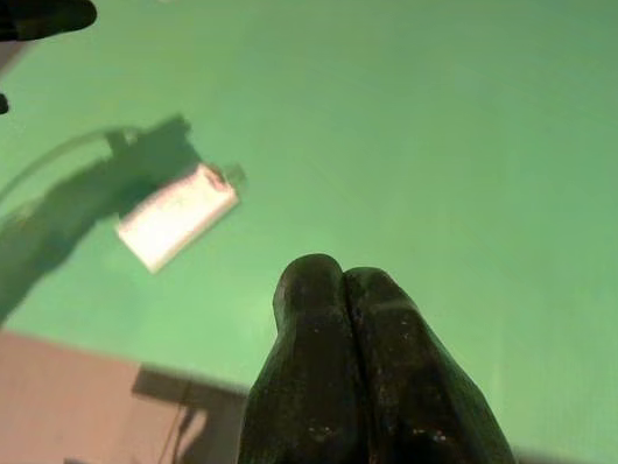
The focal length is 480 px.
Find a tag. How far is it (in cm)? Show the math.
Pixel: (177, 216)
Edge pixels: (132, 251), (236, 165)
Size in the image = √((236 - 132)² + (251 - 165)²) = 135 px
True size ≈ 9.6 cm
Distance = focal length × true size / size in the image = 480 × 9.6 / 135 = 34.1 cm
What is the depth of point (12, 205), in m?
0.378
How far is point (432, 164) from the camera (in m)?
0.311
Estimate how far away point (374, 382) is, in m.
0.063
